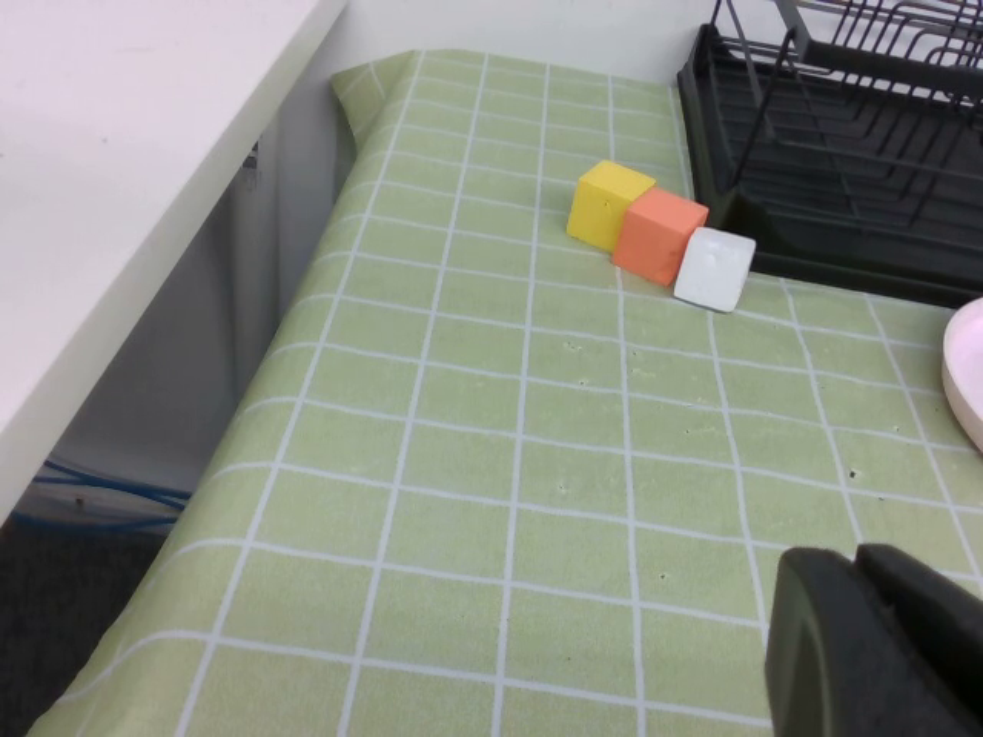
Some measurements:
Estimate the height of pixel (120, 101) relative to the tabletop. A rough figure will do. 25 mm
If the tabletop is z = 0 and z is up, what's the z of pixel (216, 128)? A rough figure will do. 26 mm
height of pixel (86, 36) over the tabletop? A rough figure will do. 26 mm
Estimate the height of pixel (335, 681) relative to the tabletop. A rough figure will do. 0 mm
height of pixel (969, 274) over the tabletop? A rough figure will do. 21 mm
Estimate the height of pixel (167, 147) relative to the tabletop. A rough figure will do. 22 mm
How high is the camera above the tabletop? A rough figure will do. 277 mm
